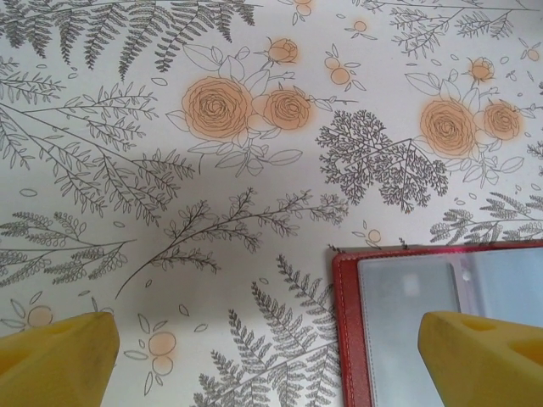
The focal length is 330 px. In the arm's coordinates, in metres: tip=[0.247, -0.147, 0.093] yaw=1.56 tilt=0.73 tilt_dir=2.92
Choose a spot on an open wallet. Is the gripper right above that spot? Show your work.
Open wallet: pixel (343, 339)
Spot straight below the gripper: (251, 309)
Offset right in the image ≈ 0.048 m
Offset up in the image ≈ -0.016 m
Image right, in the arm's axes = (cos(yaw), sin(yaw)) = (cos(1.56), sin(1.56)) = (0.011, 1.000)
Image up, in the arm's axes = (-sin(yaw), cos(yaw)) = (-1.000, 0.011)
Move = offset right · image right + offset up · image up = 0.048 · (0.011, 1.000) + (-0.016) · (-1.000, 0.011) = (0.017, 0.048) m
Goal = tip + move = (0.247, -0.147) + (0.017, 0.048) = (0.264, -0.099) m
Length of the move = √(0.017² + 0.048²) = 0.051 m
Lined up (within 0.02 m)? 0.051 ≥ 0.02, so no
